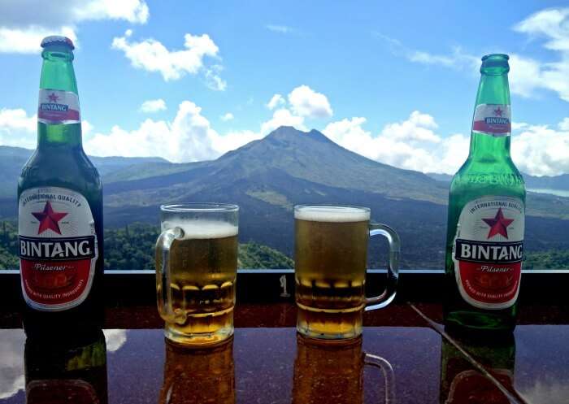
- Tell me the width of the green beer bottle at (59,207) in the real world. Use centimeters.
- about 8.1 cm
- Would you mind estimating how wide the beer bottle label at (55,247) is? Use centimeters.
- about 7.3 cm
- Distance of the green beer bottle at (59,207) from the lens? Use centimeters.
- about 69.3 cm
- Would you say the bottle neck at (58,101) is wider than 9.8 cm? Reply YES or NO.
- NO
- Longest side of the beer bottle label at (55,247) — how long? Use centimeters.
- about 11.8 cm
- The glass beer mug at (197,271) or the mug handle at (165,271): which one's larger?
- the glass beer mug
